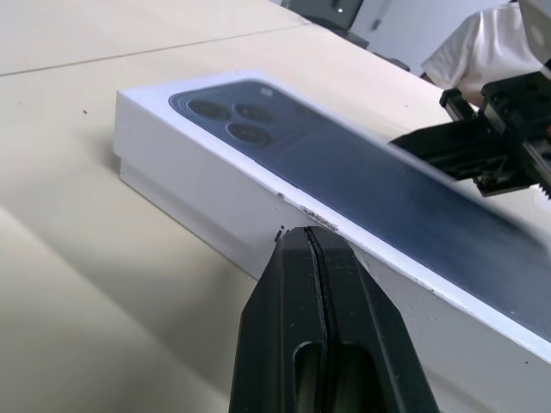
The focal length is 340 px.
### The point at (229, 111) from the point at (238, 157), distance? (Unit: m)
0.035m

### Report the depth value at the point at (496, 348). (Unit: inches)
3.5in

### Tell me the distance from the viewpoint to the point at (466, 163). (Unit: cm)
16.9cm

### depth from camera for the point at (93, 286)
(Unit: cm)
10.2cm

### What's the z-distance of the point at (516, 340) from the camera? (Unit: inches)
3.4in

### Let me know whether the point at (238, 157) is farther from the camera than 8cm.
yes

